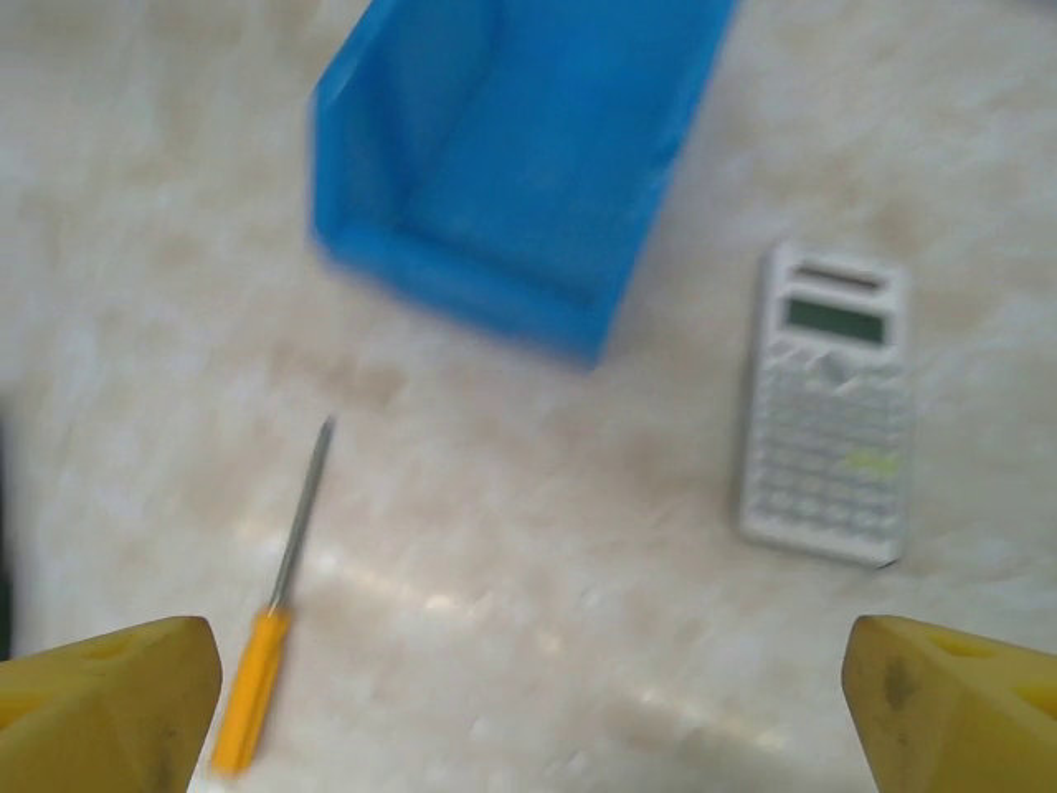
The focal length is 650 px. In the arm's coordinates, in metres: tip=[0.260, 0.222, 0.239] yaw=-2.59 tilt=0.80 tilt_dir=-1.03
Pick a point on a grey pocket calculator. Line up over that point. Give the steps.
Grey pocket calculator: at (826, 405)
Going straight down, the gripper lands at: (525, 644)
Offset right in the image: about 0.157 m
Offset up in the image: about 0.116 m
Image right, in the arm's axes = (cos(yaw), sin(yaw)) = (cos(-2.59), sin(-2.59)) = (-0.852, -0.524)
Image up, in the arm's axes = (-sin(yaw), cos(yaw)) = (0.524, -0.852)
Move = offset right * image right + offset up * image up = 0.157 * (-0.852, -0.524) + 0.116 * (0.524, -0.852) = (-0.073, -0.181) m
Target = tip + move = (0.260, 0.222) + (-0.073, -0.181) = (0.187, 0.041) m
Length of the move = sqrt((-0.073)^2 + (-0.181)^2) = 0.195 m
Already lined up (within 0.02 m)? 0.195 >= 0.02, so no
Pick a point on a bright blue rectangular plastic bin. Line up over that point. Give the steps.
Bright blue rectangular plastic bin: at (496, 166)
Going straight down, the gripper lands at: (525, 644)
Offset right in the image: about -0.017 m
Offset up in the image: about 0.270 m
Image right, in the arm's axes = (cos(yaw), sin(yaw)) = (cos(-2.59), sin(-2.59)) = (-0.852, -0.524)
Image up, in the arm's axes = (-sin(yaw), cos(yaw)) = (0.524, -0.852)
Move = offset right * image right + offset up * image up = -0.017 * (-0.852, -0.524) + 0.270 * (0.524, -0.852) = (0.156, -0.221) m
Target = tip + move = (0.260, 0.222) + (0.156, -0.221) = (0.416, 0.001) m
Length of the move = sqrt(0.156^2 + (-0.221)^2) = 0.271 m
Already lined up (within 0.02 m)? 0.271 >= 0.02, so no
